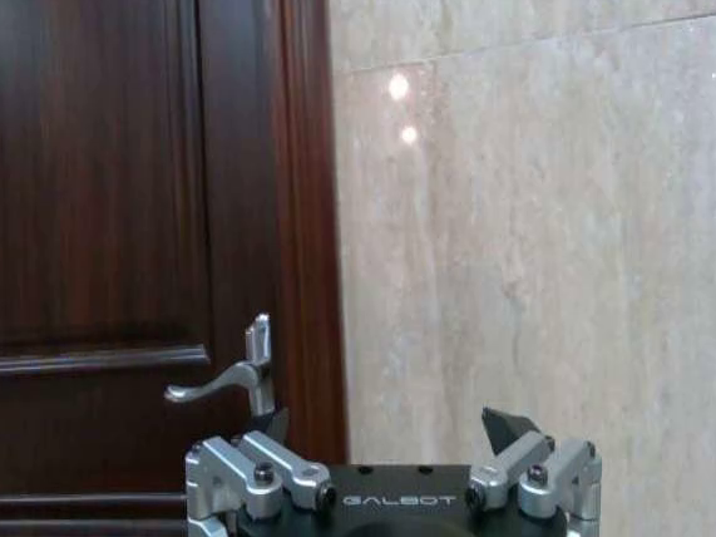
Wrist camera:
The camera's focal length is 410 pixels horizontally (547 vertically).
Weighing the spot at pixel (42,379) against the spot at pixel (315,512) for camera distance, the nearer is the spot at pixel (315,512).
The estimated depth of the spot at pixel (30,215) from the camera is 568 millimeters.
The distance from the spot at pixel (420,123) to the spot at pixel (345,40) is 94 millimeters.
